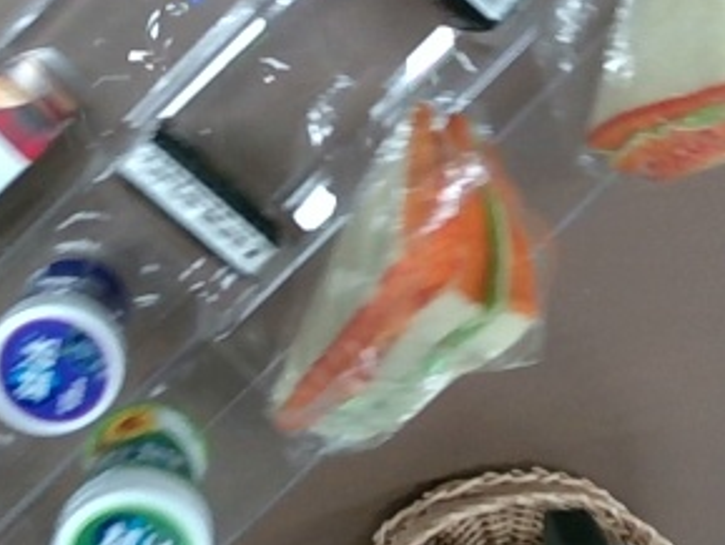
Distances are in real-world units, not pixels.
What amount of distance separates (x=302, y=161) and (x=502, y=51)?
0.432ft

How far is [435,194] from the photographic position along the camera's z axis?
1.128 feet

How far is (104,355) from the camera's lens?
0.39 meters

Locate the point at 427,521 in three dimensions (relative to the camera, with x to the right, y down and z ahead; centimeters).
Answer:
(3.7, 14.3, 57.5)

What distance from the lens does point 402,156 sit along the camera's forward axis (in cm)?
36.9

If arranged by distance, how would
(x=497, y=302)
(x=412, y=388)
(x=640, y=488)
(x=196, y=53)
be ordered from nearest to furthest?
(x=497, y=302)
(x=412, y=388)
(x=196, y=53)
(x=640, y=488)

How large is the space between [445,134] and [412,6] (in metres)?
0.18

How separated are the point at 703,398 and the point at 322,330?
0.34 m

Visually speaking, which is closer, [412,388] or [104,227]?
[412,388]

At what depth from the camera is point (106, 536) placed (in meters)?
0.34

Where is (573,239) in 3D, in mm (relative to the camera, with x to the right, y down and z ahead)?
(127, -20, 587)

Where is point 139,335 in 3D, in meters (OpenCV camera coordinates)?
(-0.129, 0.035, 0.558)

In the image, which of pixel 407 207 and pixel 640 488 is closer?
pixel 407 207

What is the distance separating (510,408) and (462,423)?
0.102 feet

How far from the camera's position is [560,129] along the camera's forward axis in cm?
56.7

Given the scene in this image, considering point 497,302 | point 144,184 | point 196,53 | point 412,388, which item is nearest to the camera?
point 497,302

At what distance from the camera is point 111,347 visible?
0.39 metres

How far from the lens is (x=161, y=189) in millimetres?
402

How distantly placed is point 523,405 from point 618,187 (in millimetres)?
146

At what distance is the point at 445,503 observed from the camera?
588mm

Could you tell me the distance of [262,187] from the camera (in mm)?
551

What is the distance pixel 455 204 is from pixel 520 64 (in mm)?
240
